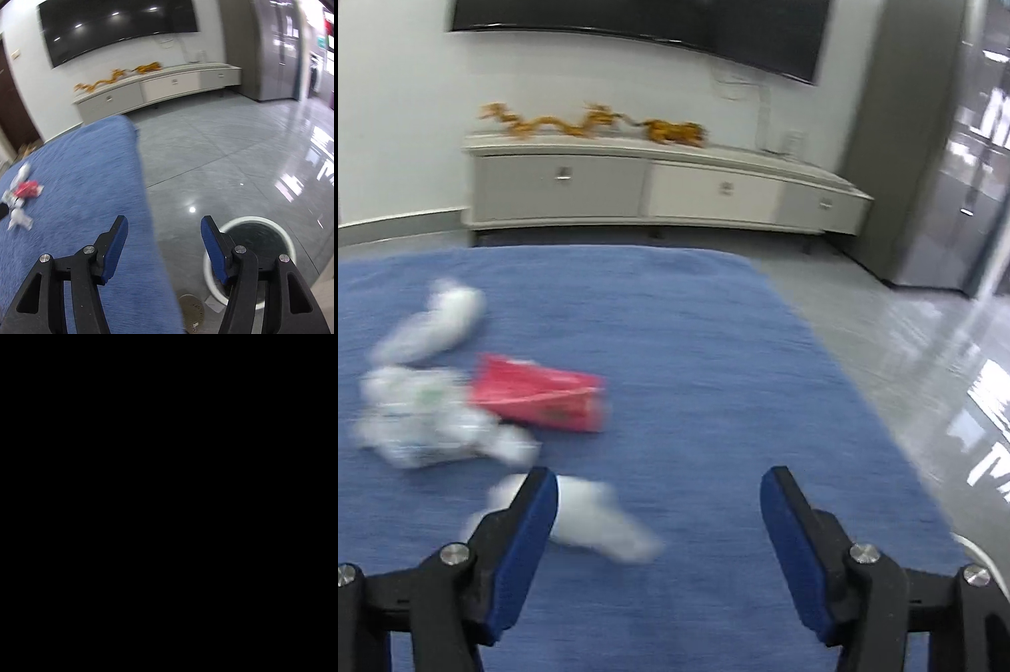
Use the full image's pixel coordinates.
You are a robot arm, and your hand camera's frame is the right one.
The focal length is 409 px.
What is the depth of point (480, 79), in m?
1.090
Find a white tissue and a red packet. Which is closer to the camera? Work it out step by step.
White tissue: at (598, 516), depth ≈ 17.7 cm
Red packet: at (539, 397), depth ≈ 21.3 cm
Depths: 17.7 < 21.3
Answer: white tissue
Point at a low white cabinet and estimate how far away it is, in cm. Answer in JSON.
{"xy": [653, 189], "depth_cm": 138.7}
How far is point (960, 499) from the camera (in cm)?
82.4
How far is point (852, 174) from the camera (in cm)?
182.6
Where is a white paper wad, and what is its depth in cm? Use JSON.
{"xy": [445, 323], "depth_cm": 25.5}
